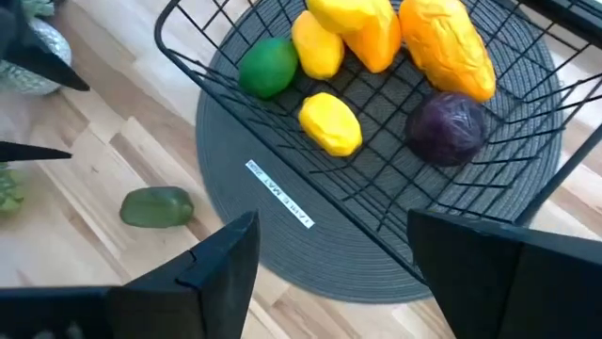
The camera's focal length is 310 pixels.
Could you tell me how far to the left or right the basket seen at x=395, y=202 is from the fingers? 7.7 cm to the right, more or less.
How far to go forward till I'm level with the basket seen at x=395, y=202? That'd be 17.6 cm.
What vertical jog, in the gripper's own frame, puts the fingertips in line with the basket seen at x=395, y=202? You'd move 8.0 cm down.
